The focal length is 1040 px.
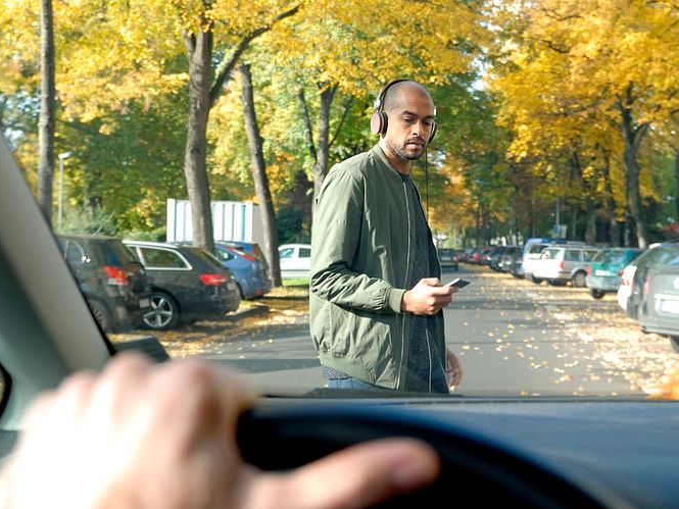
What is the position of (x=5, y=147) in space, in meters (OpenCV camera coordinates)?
(-0.78, -0.25, 2.41)

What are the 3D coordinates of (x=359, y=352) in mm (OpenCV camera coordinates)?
(74, 357, 3767)

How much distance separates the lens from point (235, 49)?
2219cm

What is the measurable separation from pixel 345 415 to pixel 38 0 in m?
16.1

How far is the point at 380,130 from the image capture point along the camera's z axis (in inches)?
164

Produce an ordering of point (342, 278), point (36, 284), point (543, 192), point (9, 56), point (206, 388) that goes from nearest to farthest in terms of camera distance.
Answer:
1. point (206, 388)
2. point (36, 284)
3. point (342, 278)
4. point (9, 56)
5. point (543, 192)

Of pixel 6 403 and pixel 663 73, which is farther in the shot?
pixel 663 73

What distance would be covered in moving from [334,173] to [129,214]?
1427 inches

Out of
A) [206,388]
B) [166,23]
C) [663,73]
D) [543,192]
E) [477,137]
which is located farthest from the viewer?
[543,192]

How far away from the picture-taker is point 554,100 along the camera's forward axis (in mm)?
31850

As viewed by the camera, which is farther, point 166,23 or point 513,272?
point 513,272

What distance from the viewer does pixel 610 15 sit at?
23835 mm

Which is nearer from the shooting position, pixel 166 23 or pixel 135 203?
pixel 166 23

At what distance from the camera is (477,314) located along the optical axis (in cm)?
2285

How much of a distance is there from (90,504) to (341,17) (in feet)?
67.5

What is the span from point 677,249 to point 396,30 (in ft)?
30.2

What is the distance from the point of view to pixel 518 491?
905 millimetres

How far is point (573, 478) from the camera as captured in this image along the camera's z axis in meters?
0.92

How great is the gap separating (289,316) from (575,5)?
35.9ft

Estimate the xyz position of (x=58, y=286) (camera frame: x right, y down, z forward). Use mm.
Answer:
(-692, 78, 2552)

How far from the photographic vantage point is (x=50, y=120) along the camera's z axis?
35.1ft

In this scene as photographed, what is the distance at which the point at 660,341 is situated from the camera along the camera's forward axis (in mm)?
17242

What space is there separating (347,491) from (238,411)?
0.42 ft
